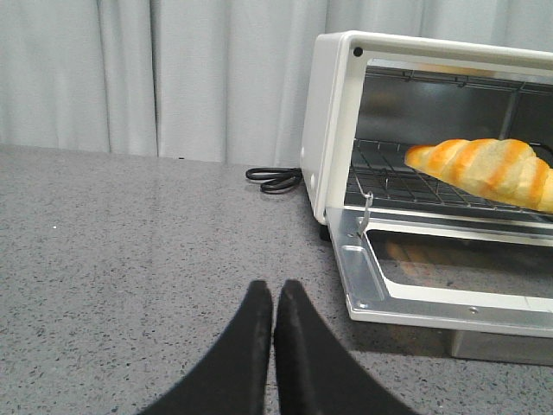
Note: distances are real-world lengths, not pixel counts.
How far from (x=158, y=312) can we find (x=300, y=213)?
0.238 m

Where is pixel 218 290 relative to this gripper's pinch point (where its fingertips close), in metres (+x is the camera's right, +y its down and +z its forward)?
(-0.046, 0.047, 0.222)

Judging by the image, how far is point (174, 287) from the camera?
0.336 meters

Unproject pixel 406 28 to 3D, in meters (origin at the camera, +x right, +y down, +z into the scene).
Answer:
(0.198, -0.246, 0.655)

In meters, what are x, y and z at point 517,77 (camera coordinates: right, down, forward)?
(0.215, -0.101, 0.385)

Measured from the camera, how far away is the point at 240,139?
681mm

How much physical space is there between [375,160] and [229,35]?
0.920ft

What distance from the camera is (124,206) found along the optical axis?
0.476 metres

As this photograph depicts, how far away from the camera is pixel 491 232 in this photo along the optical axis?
408 mm

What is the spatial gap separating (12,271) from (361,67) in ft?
1.083

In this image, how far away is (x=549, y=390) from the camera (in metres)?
0.269

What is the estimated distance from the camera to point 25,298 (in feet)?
1.005

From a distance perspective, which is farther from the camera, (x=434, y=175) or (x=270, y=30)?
(x=270, y=30)

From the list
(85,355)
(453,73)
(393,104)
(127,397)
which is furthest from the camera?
(393,104)

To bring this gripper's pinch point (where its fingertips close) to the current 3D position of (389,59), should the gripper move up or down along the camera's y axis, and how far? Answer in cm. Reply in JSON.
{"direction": "up", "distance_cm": 14.6}

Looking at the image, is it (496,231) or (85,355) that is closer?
(85,355)

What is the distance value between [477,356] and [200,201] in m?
0.334

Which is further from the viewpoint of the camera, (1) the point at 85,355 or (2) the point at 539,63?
(2) the point at 539,63

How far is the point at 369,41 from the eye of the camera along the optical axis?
0.361 meters

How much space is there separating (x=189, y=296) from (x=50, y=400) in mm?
117

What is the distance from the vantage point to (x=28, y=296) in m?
0.308

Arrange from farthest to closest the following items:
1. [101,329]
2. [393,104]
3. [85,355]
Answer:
[393,104] > [101,329] > [85,355]

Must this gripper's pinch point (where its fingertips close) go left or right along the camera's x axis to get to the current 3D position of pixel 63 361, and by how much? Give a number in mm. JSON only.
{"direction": "left", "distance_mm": 126}

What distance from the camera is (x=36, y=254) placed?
14.28 inches

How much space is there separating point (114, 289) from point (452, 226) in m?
0.305

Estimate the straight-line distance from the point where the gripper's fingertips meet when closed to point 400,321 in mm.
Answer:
182

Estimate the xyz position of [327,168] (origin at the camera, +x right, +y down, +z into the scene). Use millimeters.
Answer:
(47, -21, 403)
